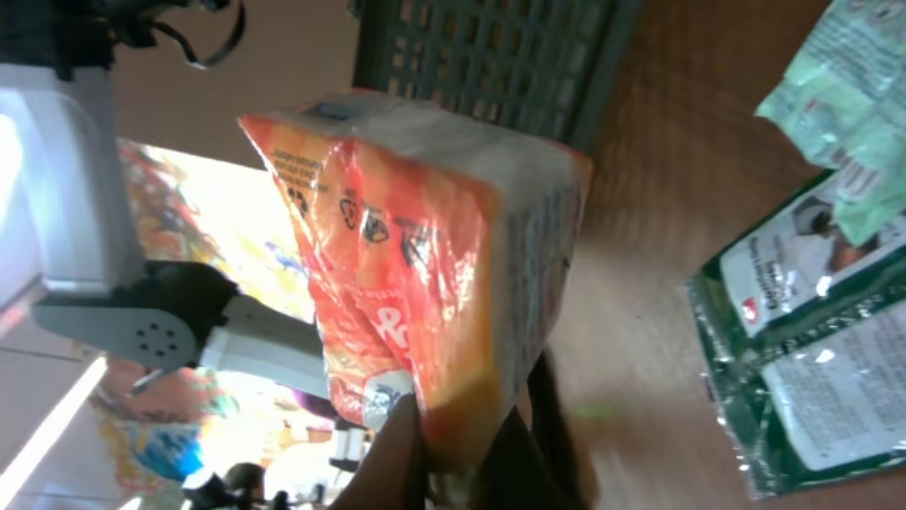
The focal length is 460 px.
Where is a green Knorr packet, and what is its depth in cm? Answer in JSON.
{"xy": [797, 295], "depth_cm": 23.3}
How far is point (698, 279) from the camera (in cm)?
31.9
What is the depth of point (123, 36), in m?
0.326
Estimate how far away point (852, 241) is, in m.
0.193
